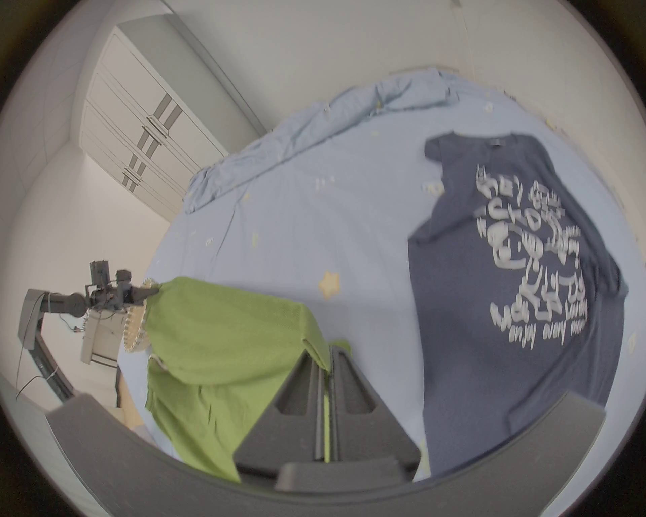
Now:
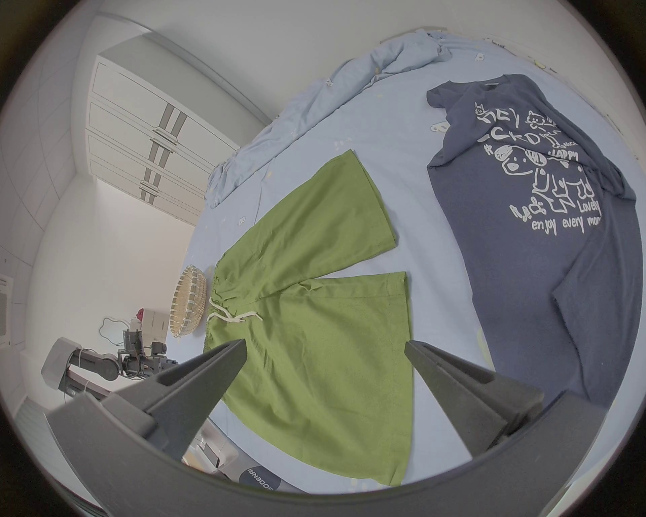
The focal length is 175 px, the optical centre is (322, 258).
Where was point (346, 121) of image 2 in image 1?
[334, 156]
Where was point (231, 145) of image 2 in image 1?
[220, 150]
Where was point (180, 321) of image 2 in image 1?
[135, 332]
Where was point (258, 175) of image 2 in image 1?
[236, 193]
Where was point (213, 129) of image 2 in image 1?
[205, 130]
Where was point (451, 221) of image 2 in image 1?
[420, 317]
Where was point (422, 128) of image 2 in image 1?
[413, 185]
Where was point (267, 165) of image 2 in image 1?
[247, 184]
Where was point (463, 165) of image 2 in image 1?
[450, 245]
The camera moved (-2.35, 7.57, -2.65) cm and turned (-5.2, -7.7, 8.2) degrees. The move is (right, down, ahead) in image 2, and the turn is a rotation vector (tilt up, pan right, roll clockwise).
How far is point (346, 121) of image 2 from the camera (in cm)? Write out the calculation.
In image 1: (334, 156)
Lens distortion: too large to triangulate
Depth by eye ~ 40.7 cm
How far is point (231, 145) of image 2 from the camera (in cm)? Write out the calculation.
In image 1: (220, 150)
Lens distortion: too large to triangulate
Depth by eye ~ 108.2 cm
